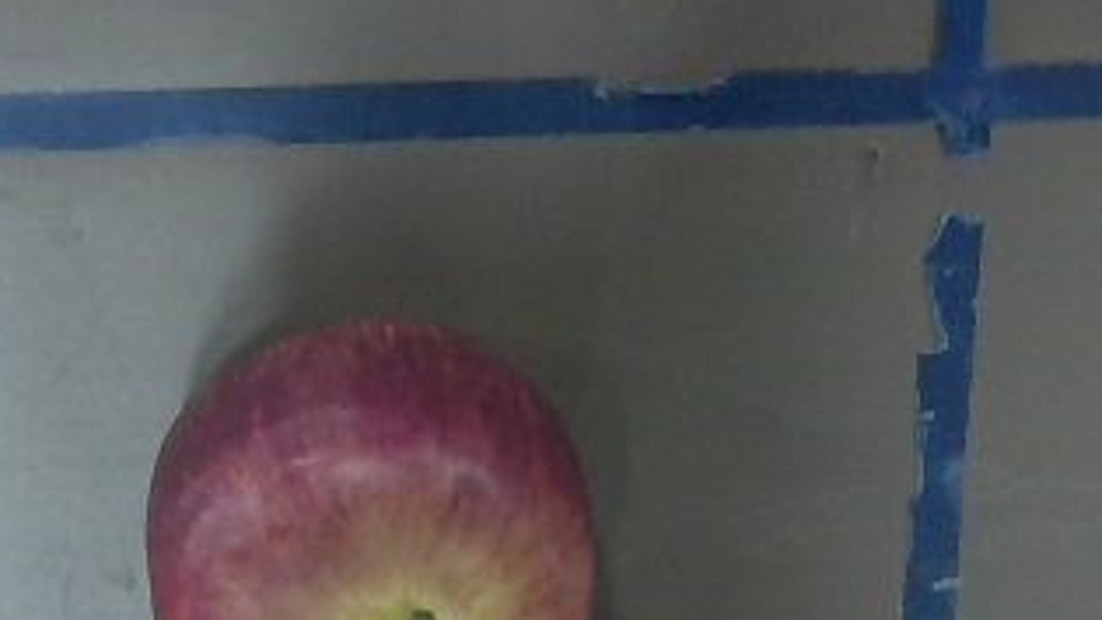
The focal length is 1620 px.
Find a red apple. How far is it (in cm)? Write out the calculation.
Location: (365, 523)
Edge pixels: (152, 567), (592, 567)
Apparent size = 592 - 152 = 440 px
Physical size ≈ 6.7 cm
Depth = focal length · physical size / apparent size = 1620 · 6.7 / 440 = 24.7 cm
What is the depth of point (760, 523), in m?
0.305
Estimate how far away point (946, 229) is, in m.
0.289
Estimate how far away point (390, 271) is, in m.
0.292
